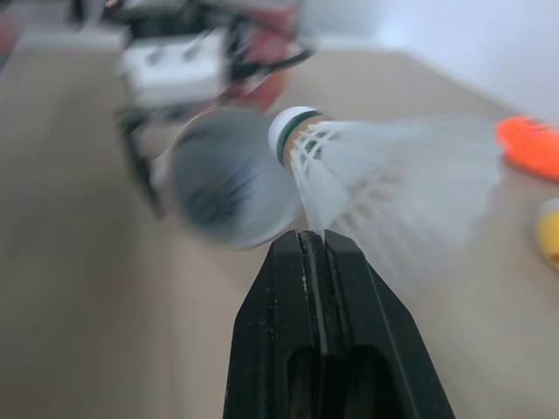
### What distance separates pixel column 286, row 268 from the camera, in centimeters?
7.0 cm

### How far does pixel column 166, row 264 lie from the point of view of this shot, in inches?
9.9 in

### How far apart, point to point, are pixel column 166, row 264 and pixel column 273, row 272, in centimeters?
20.3 cm

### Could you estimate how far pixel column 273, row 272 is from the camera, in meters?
0.069 m

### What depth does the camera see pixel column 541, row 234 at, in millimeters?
297 mm

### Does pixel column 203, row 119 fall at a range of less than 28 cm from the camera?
yes

